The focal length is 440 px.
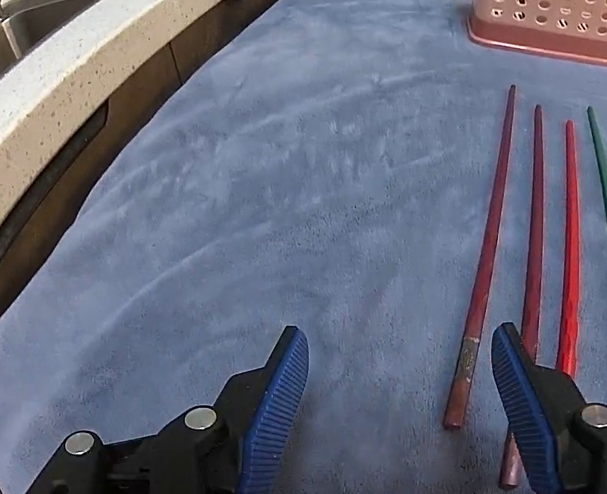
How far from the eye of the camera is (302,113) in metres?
0.280

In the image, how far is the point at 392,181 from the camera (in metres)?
0.233

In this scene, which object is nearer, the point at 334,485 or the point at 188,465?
the point at 188,465

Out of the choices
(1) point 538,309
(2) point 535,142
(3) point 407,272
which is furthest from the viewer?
(2) point 535,142

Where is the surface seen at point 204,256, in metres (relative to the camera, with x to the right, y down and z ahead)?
(-0.051, 0.005, 0.220)

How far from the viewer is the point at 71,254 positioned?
0.763 ft

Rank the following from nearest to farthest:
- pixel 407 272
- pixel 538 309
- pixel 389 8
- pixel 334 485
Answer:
pixel 334 485, pixel 538 309, pixel 407 272, pixel 389 8

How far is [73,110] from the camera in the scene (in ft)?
0.915

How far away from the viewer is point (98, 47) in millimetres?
284

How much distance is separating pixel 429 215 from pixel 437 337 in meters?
0.068

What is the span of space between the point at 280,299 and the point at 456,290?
0.263 ft

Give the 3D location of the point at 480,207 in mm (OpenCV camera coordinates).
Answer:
(92, -21, 214)

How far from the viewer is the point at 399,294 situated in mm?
192

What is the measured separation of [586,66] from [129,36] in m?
0.385

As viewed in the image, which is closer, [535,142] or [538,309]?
[538,309]

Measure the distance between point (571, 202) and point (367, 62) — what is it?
0.617 feet

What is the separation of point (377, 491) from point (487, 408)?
55 mm

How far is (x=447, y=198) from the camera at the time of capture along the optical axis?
220 mm

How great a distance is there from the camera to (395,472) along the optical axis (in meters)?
0.147

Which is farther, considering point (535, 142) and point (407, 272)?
point (535, 142)

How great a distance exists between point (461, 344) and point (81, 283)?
197 millimetres

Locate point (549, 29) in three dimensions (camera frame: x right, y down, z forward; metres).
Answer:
(0.194, -0.180, 0.283)

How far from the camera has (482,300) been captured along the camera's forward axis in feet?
0.595
